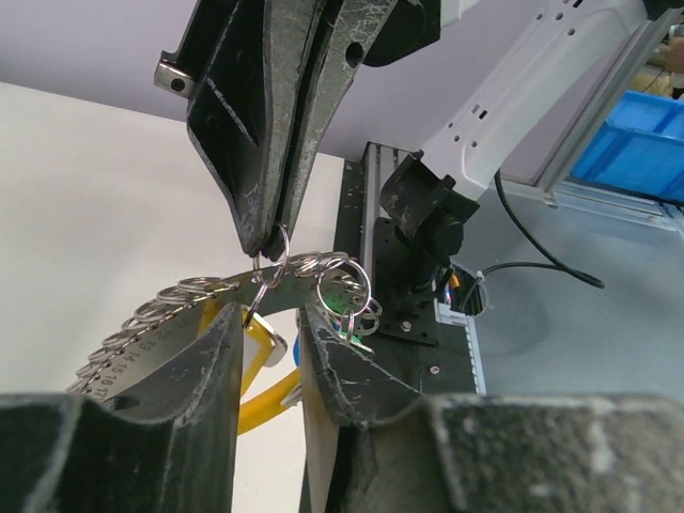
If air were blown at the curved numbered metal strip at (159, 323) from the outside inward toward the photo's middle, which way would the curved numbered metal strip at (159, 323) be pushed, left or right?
right
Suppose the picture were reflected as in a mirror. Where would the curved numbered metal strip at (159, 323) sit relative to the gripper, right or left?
right
